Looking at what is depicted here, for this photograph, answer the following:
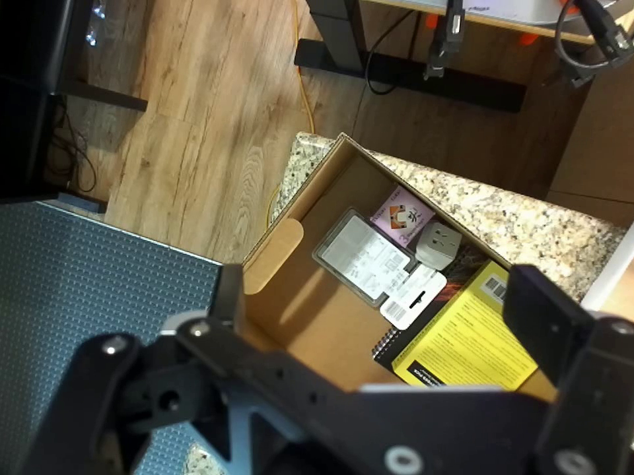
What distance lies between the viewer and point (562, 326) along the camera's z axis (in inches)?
5.24

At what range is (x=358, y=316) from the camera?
735mm

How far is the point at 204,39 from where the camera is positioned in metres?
1.598

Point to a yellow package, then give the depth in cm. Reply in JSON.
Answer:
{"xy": [466, 336], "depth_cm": 68.4}

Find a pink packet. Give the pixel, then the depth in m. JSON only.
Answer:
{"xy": [401, 215], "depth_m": 0.651}

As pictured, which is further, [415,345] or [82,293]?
[82,293]

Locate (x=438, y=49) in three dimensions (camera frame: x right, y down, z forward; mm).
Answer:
(147, -228, 599)

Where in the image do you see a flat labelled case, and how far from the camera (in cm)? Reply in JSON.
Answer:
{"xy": [360, 254], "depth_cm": 70.6}

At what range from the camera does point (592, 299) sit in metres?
0.682

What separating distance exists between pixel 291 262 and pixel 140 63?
1232 mm

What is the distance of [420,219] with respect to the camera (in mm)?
650

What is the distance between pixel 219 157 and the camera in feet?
5.397

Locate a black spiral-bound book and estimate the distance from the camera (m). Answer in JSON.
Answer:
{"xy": [417, 329], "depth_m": 0.709}

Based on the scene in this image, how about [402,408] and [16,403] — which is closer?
[402,408]

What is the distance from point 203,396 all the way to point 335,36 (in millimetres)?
1040

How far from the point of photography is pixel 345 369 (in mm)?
751

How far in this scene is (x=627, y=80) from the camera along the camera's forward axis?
1.205 metres

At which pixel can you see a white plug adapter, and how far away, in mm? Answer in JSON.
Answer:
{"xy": [438, 245], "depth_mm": 663}

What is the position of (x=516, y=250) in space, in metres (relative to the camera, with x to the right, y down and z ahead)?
(0.282, 0.018, 0.705)

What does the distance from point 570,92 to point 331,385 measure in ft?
5.270

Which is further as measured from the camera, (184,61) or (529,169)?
(184,61)

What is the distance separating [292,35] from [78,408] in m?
1.626
